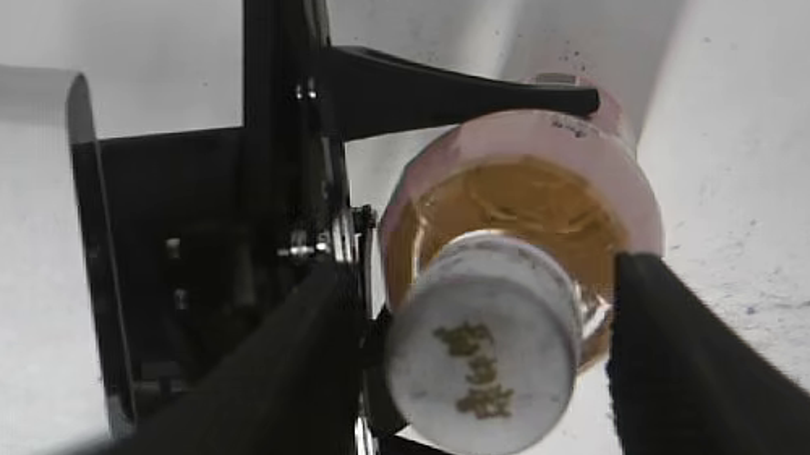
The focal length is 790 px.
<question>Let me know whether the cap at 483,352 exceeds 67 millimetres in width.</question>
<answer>no</answer>
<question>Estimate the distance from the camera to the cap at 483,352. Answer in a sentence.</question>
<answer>It's 116 millimetres away.</answer>
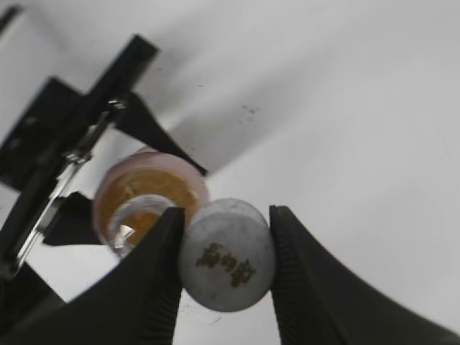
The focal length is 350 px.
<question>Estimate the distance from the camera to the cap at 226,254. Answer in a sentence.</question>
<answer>It's 101 millimetres away.</answer>
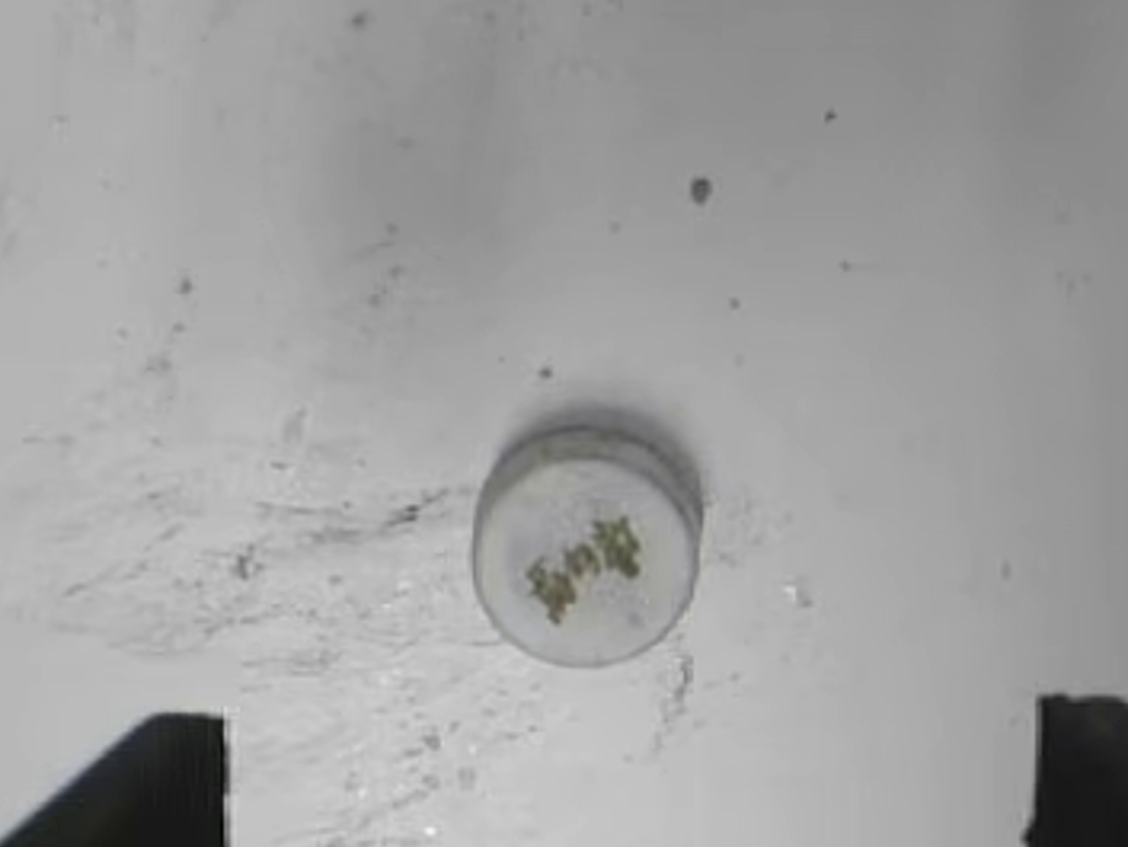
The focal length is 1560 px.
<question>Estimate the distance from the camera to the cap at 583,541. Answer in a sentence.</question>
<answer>It's 197 millimetres away.</answer>
